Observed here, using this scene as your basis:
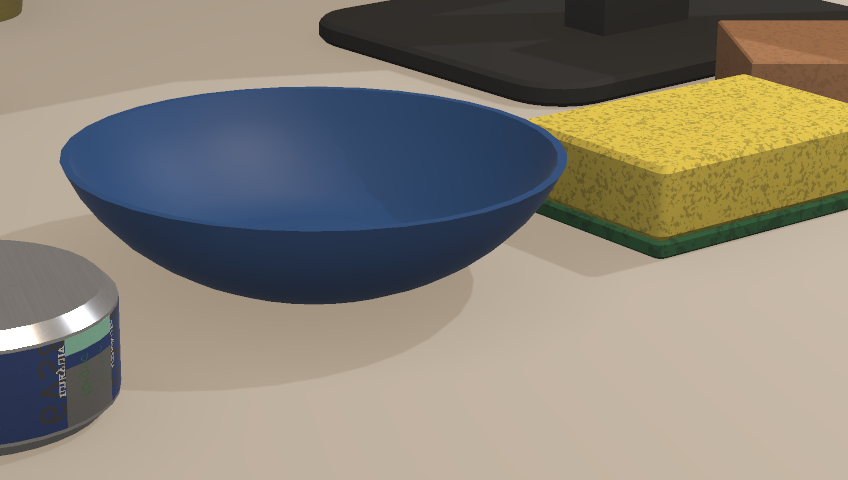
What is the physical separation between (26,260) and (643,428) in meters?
0.18

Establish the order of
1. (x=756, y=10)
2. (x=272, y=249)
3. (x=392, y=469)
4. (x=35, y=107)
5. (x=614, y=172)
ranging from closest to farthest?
(x=392, y=469) < (x=272, y=249) < (x=614, y=172) < (x=35, y=107) < (x=756, y=10)

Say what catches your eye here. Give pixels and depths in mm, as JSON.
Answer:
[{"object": "sponge", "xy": [699, 164], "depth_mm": 751}]

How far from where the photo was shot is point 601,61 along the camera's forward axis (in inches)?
37.96

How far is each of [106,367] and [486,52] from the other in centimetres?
39.8

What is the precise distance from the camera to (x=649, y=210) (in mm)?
749

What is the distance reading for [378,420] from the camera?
2.039 ft

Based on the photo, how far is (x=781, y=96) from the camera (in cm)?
82.9

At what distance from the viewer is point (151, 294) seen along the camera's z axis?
0.71 metres

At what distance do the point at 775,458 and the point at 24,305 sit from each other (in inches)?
8.00

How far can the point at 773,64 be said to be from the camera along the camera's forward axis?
875mm

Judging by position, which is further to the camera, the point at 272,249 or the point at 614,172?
the point at 614,172

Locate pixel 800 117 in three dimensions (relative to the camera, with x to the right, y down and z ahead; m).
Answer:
(0.133, -0.043, 0.803)

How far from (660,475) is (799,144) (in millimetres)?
222

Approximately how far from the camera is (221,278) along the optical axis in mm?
681

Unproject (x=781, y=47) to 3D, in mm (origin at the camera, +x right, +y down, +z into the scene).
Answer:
(141, -76, 897)

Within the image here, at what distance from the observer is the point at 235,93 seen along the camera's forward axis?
0.80 m

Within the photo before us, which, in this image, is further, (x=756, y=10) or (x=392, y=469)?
(x=756, y=10)
